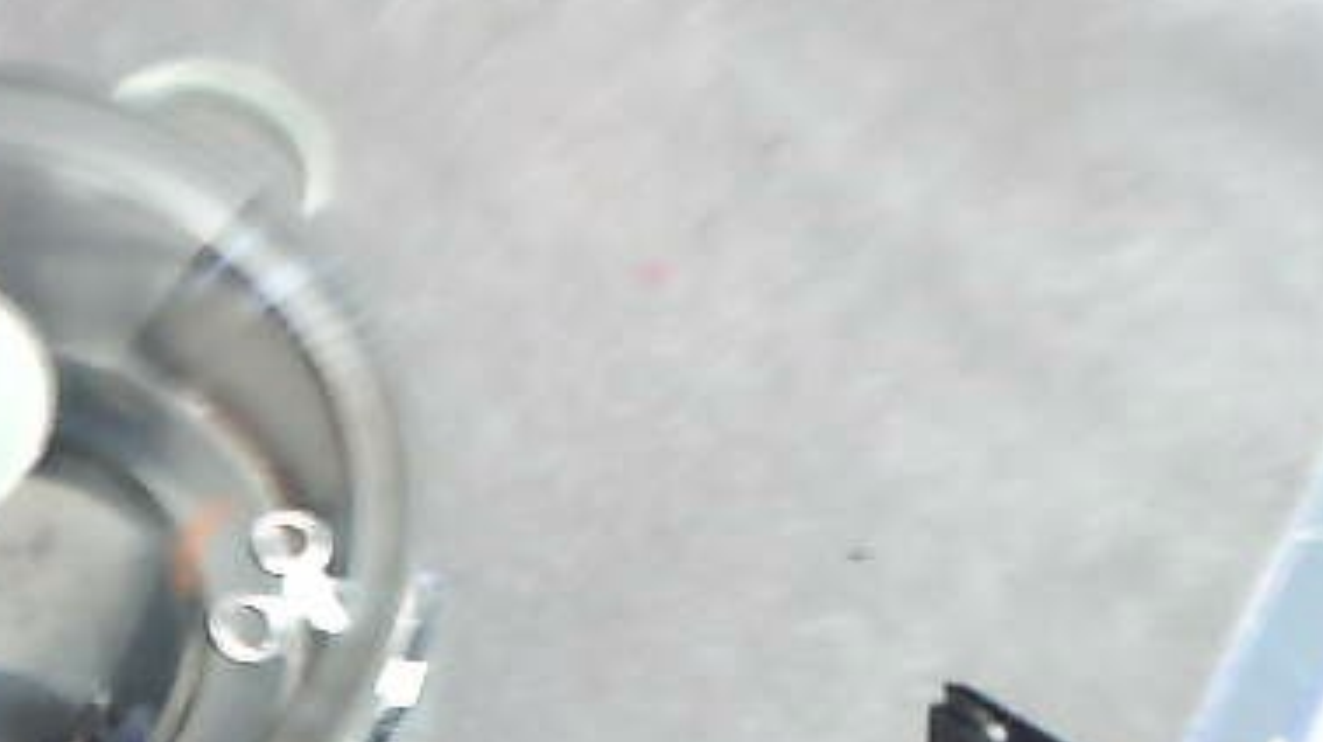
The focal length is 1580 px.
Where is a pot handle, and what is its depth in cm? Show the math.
Location: (250, 92)
Opposite edges: (157, 64), (333, 171)
Size in pixels = √((333 - 157)² + (171 - 64)²) = 206 px
Physical size ≈ 6.2 cm
Depth = focal length · physical size / size in pixels = 1580 · 6.2 / 206 = 47.6 cm
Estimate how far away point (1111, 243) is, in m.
0.66
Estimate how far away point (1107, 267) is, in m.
0.66
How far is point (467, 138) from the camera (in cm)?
63.1
